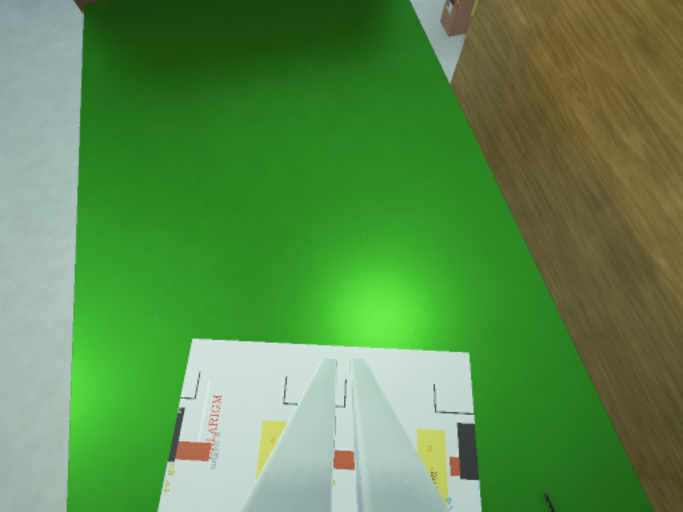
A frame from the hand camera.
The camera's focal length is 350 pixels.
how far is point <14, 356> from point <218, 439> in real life The distance is about 130.7 cm.
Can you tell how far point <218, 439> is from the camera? Around 34.6 cm.
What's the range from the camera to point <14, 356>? Roughly 119.2 cm.
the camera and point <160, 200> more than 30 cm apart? yes
